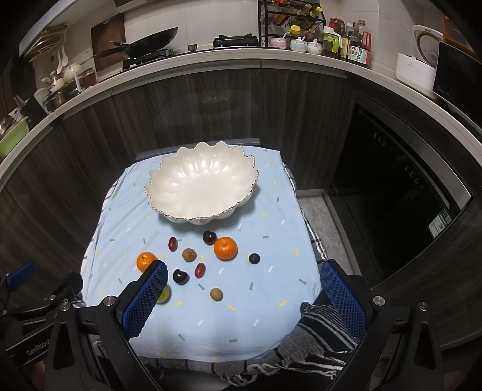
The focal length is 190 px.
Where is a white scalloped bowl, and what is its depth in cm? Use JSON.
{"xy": [198, 159], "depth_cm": 53.3}
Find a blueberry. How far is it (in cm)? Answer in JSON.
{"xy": [254, 258], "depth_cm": 35.4}
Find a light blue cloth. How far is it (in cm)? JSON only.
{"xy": [271, 285], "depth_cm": 32.4}
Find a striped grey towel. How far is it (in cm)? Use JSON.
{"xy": [325, 331], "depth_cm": 19.9}
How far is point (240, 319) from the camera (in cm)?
28.5
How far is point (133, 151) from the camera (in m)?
0.724
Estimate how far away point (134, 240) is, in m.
0.392
